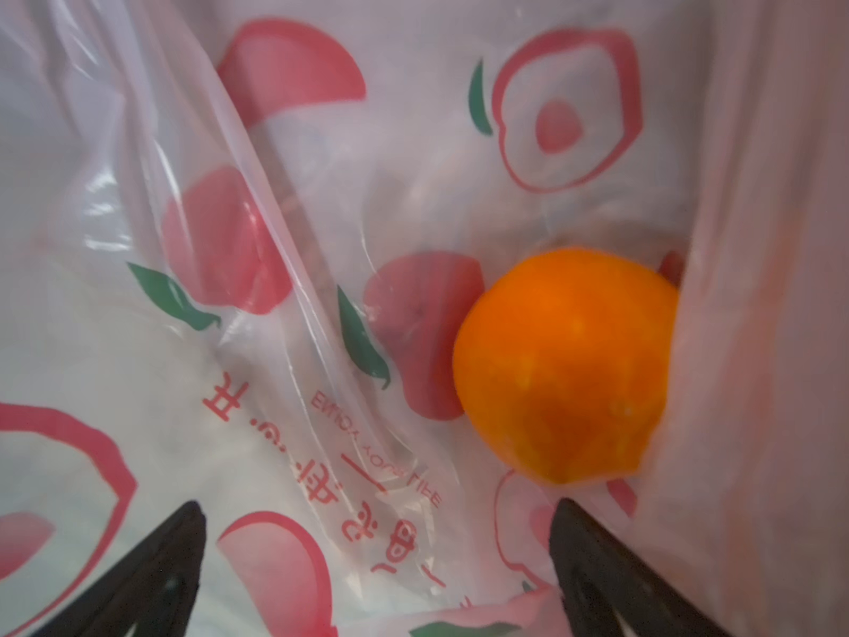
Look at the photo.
Query: I'm teleoperating. How do I nudge the gripper in its own frame to get to the tangerine located at (x=566, y=364)? Reply in plain English.
Result: I'd say 5.3 cm to the right, 3.2 cm up and 1.9 cm forward.
